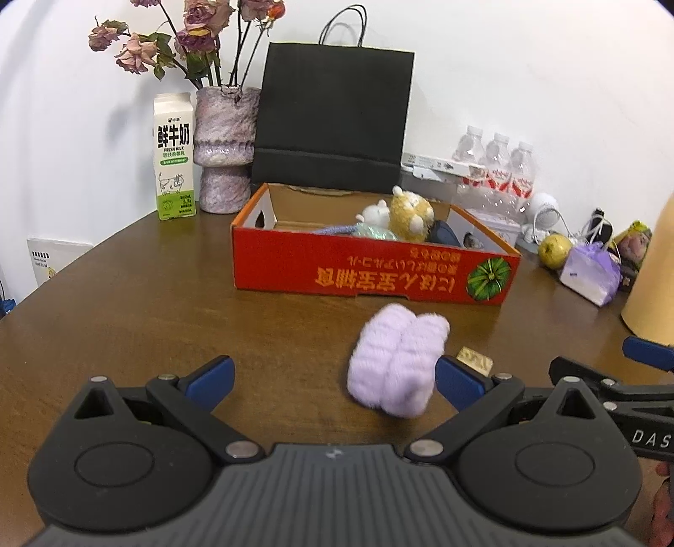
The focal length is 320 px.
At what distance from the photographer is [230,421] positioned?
18.2 cm

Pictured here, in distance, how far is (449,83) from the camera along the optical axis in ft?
1.68

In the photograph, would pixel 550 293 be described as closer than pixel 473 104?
Yes

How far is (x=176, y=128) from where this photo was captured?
0.44 metres

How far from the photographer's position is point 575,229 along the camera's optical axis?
61.5 centimetres

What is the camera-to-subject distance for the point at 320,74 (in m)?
0.44

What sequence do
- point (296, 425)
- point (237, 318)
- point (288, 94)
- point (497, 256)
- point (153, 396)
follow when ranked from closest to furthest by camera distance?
1. point (153, 396)
2. point (296, 425)
3. point (237, 318)
4. point (497, 256)
5. point (288, 94)

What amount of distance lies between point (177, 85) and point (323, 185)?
42.6cm

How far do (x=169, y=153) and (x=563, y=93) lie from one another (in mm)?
831

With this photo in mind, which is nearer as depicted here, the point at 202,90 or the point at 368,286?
the point at 368,286

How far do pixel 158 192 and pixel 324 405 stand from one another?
1.559 feet

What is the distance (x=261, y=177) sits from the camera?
1.697ft

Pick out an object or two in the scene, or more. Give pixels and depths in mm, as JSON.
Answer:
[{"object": "open red cardboard box", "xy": [371, 269], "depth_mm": 320}, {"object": "brown wooden table", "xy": [127, 303], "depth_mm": 277}]

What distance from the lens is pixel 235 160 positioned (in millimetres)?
501

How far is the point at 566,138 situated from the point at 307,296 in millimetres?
684

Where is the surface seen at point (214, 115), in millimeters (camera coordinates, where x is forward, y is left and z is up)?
(455, 206, 281)

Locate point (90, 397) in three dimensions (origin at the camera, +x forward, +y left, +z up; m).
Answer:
(0.069, 0.074, -0.036)

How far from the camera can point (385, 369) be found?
18.7 cm
